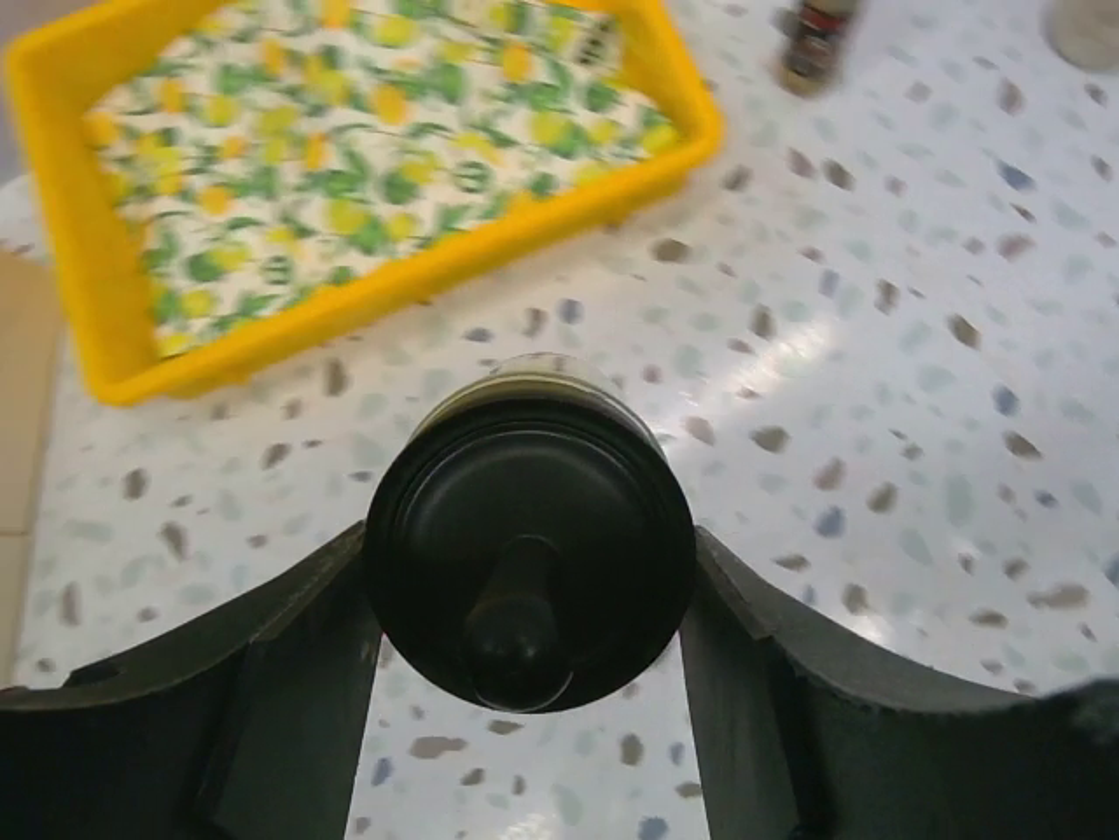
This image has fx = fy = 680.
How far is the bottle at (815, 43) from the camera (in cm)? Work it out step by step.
Physical size ≈ 3.0 cm
Edge pixels: (790, 35), (840, 51)
Apparent size = √((840 - 790)² + (51 - 35)²) = 52 px
Distance from the camera = focal length × physical size / apparent size = 680 × 3.0 / 52 = 39.2 cm
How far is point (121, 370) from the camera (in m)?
0.378
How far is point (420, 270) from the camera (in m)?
0.360
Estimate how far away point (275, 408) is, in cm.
41.7
